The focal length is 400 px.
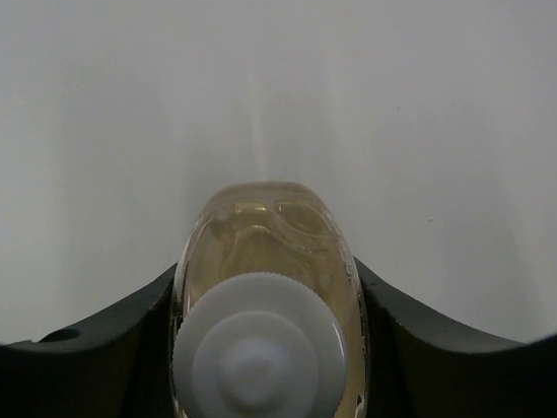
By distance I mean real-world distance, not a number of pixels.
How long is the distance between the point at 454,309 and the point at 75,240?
244 mm

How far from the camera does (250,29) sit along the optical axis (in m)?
0.287

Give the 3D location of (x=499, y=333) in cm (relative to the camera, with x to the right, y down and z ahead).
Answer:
(13.4, 7.6, 23.9)

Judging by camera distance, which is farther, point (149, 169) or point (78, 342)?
point (149, 169)

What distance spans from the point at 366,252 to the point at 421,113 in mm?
104

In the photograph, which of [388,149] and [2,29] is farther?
[2,29]

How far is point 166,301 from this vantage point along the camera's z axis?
10.3 cm

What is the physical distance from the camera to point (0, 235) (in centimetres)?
25.6

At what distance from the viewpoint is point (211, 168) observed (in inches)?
10.39

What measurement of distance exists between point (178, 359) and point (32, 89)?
27.7 cm

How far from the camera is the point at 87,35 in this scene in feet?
0.944

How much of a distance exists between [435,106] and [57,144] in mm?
261

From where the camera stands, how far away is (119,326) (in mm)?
81

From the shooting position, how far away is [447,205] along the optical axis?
257 millimetres

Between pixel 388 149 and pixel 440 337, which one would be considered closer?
pixel 440 337

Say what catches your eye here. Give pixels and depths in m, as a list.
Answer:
- cream cap [258,367]: 0.081 m
- amber bottle [263,234]: 0.122 m

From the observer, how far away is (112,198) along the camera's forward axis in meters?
0.260

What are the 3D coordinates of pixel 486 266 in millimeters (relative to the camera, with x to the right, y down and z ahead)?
(130, 36, 248)
